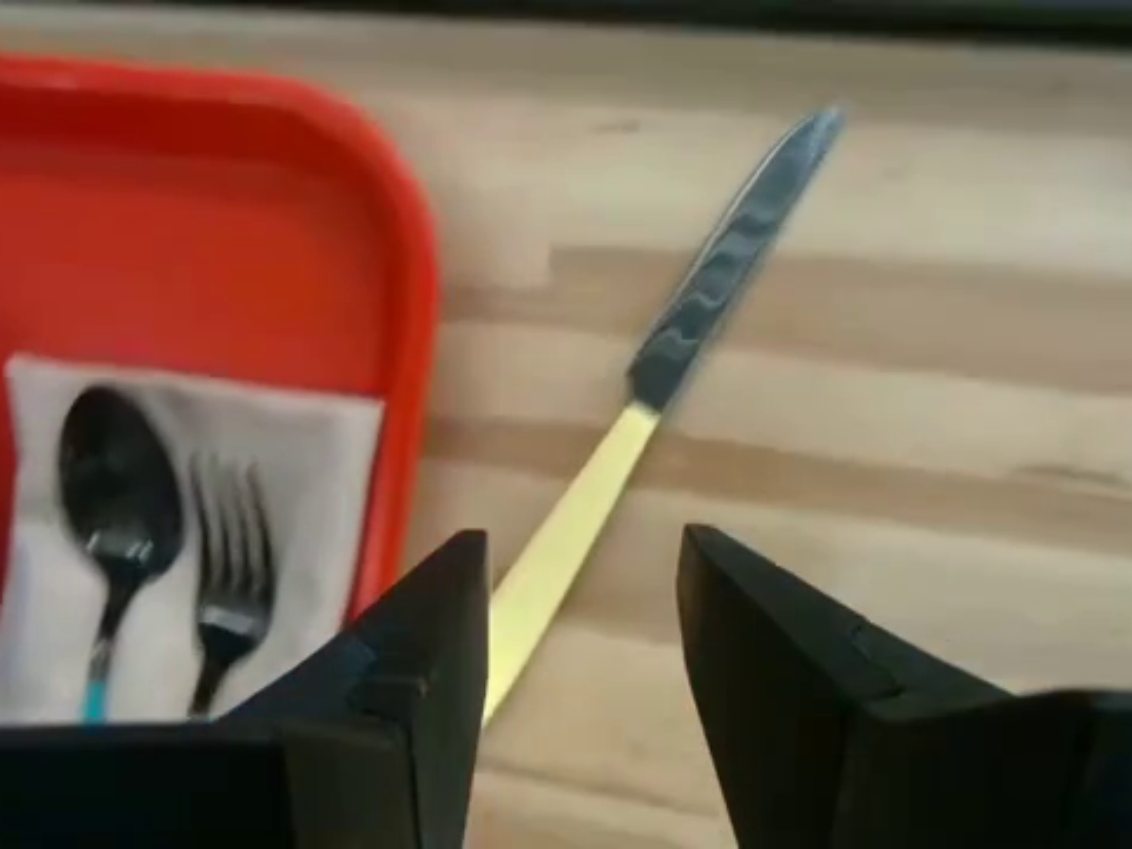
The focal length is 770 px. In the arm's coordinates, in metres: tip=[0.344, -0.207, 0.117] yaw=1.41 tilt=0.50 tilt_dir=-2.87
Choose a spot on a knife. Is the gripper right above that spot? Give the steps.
Knife: at (543, 574)
Spot straight below the gripper: (636, 527)
Gap right in the image: about -0.026 m
Gap up in the image: about -0.013 m
Image right, in the arm's axes = (cos(yaw), sin(yaw)) = (cos(1.41), sin(1.41)) = (0.160, 0.987)
Image up, in the arm's axes = (-sin(yaw), cos(yaw)) = (-0.987, 0.160)
Move = gap right * image right + gap up * image up = -0.026 * (0.160, 0.987) + (-0.013) * (-0.987, 0.160) = (0.009, -0.028) m
Goal = tip + move = (0.344, -0.207) + (0.009, -0.028) = (0.353, -0.235) m
Distance to move = sqrt(0.009^2 + (-0.028)^2) = 0.029 m
Lined up (within 0.02 m)? 0.029 >= 0.02, so no
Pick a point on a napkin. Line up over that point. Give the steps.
Napkin: at (291, 432)
Spot straight below the gripper: (636, 527)
Gap right in the image: about -0.097 m
Gap up in the image: about 0.028 m
Image right, in the arm's axes = (cos(yaw), sin(yaw)) = (cos(1.41), sin(1.41)) = (0.160, 0.987)
Image up, in the arm's axes = (-sin(yaw), cos(yaw)) = (-0.987, 0.160)
Move = gap right * image right + gap up * image up = -0.097 * (0.160, 0.987) + 0.028 * (-0.987, 0.160) = (-0.043, -0.091) m
Goal = tip + move = (0.344, -0.207) + (-0.043, -0.091) = (0.301, -0.298) m
Distance to move = sqrt((-0.043)^2 + (-0.091)^2) = 0.101 m
Already lined up (within 0.02 m)? 0.101 >= 0.02, so no
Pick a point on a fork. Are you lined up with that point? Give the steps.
Fork: at (234, 602)
Spot straight below the gripper: (636, 527)
Gap right in the image: about -0.118 m
Gap up in the image: about -0.022 m
Image right, in the arm's axes = (cos(yaw), sin(yaw)) = (cos(1.41), sin(1.41)) = (0.160, 0.987)
Image up, in the arm's axes = (-sin(yaw), cos(yaw)) = (-0.987, 0.160)
Move = gap right * image right + gap up * image up = -0.118 * (0.160, 0.987) + (-0.022) * (-0.987, 0.160) = (0.003, -0.120) m
Goal = tip + move = (0.344, -0.207) + (0.003, -0.120) = (0.347, -0.327) m
Distance to move = sqrt(0.003^2 + (-0.120)^2) = 0.120 m
Lined up (within 0.02 m)? 0.120 >= 0.02, so no
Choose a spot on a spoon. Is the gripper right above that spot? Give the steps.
Spoon: at (119, 479)
Spot straight below the gripper: (636, 527)
Gap right in the image: about -0.147 m
Gap up in the image: about 0.014 m
Image right, in the arm's axes = (cos(yaw), sin(yaw)) = (cos(1.41), sin(1.41)) = (0.160, 0.987)
Image up, in the arm's axes = (-sin(yaw), cos(yaw)) = (-0.987, 0.160)
Move = gap right * image right + gap up * image up = -0.147 * (0.160, 0.987) + 0.014 * (-0.987, 0.160) = (-0.037, -0.143) m
Goal = tip + move = (0.344, -0.207) + (-0.037, -0.143) = (0.307, -0.350) m
Distance to move = sqrt((-0.037)^2 + (-0.143)^2) = 0.148 m
Lined up (within 0.02 m)? 0.148 >= 0.02, so no
